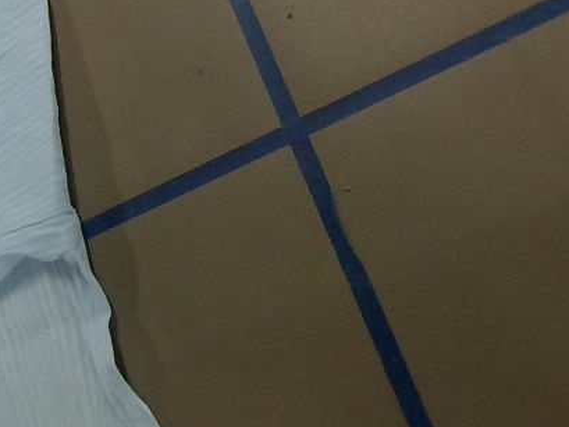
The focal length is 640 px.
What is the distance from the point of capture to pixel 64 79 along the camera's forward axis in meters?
0.352

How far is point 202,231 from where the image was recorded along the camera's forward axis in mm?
321

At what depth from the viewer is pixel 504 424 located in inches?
11.03

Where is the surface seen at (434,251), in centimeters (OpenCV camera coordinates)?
(6.7, 1.7, 29.5)

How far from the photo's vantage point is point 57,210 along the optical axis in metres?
0.321

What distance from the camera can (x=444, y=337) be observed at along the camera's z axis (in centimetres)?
28.9

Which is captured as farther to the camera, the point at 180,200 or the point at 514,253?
the point at 180,200

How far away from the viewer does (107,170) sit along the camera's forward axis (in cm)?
33.8

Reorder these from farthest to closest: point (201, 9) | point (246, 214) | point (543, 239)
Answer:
1. point (201, 9)
2. point (246, 214)
3. point (543, 239)

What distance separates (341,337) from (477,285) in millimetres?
64

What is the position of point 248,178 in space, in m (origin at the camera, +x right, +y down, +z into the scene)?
(-0.018, -0.017, 0.319)

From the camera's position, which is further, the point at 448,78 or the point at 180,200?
the point at 180,200

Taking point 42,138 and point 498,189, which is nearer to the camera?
point 498,189

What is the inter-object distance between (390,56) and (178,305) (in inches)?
6.29

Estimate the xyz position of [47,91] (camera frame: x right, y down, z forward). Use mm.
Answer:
(-129, -67, 340)

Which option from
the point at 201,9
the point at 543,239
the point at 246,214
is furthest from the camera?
the point at 201,9

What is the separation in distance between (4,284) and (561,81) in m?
0.293

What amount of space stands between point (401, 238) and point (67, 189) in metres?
0.172

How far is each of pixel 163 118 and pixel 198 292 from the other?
0.093 m

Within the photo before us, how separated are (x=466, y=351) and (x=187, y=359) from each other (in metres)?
0.129

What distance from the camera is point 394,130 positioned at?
0.306m

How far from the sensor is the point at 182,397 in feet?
1.028

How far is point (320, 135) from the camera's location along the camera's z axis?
0.314 metres
